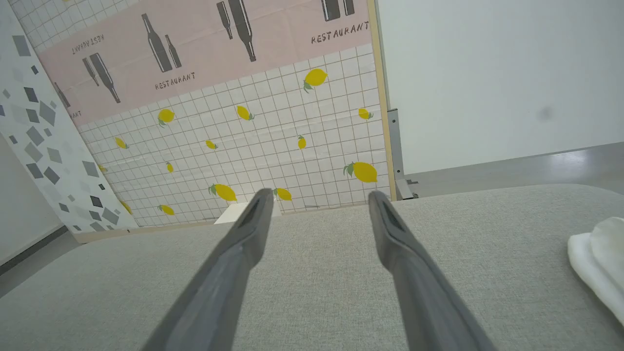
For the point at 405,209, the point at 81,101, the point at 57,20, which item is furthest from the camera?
the point at 81,101

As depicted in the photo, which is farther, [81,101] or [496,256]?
[81,101]

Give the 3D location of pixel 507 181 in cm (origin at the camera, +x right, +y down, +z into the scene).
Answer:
(75.6, 2.5, 91.6)

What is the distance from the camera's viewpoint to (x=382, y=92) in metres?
0.752

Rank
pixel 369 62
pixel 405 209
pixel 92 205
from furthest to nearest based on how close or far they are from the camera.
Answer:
pixel 92 205
pixel 369 62
pixel 405 209

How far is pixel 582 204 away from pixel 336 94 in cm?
63.4

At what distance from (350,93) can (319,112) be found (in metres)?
0.119

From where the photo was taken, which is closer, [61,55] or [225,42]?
[225,42]

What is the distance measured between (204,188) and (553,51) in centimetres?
140.0

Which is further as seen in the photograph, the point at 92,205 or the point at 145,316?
the point at 92,205

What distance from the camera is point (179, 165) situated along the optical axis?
1007 mm

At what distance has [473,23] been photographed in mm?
786

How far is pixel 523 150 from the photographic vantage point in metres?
0.930

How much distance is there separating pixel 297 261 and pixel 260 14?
0.741m

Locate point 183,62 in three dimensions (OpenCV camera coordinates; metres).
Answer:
(-0.445, -0.388, 0.816)

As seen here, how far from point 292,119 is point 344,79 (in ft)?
0.722

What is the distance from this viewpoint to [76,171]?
3.674 ft

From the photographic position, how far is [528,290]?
202 millimetres

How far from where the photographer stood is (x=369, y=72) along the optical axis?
28.98 inches

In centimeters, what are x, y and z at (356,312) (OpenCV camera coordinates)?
(4.1, 12.8, 22.1)

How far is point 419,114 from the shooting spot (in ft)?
3.078

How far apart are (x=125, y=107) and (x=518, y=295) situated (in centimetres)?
123.0

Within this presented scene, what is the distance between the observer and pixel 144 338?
244 millimetres
